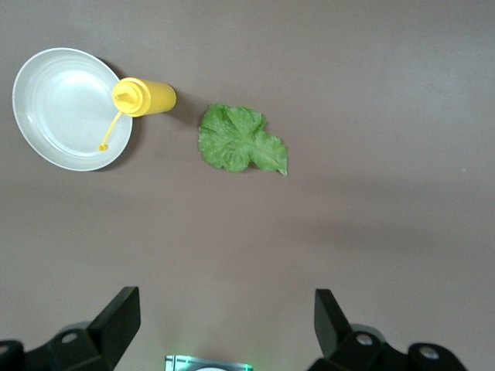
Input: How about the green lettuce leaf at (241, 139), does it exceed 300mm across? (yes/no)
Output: No
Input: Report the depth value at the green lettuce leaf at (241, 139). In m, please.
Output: It's 0.510m away.
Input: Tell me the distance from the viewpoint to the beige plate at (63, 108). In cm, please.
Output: The beige plate at (63, 108) sits about 51.0cm away.
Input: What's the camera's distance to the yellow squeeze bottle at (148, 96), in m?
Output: It's about 0.375m away.
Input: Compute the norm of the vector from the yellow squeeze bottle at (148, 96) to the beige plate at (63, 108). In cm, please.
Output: The distance is about 23.7cm.
